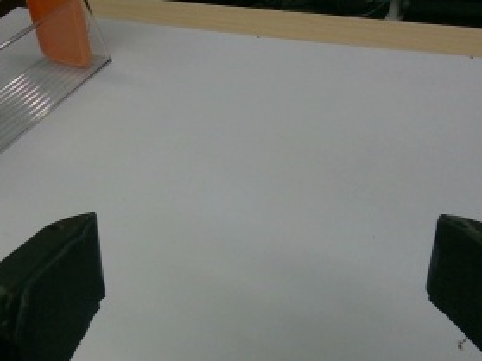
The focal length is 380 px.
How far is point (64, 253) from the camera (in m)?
0.074
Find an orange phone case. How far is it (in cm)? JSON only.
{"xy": [54, 30], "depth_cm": 37.0}
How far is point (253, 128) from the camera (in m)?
0.308
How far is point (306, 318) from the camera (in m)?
0.206
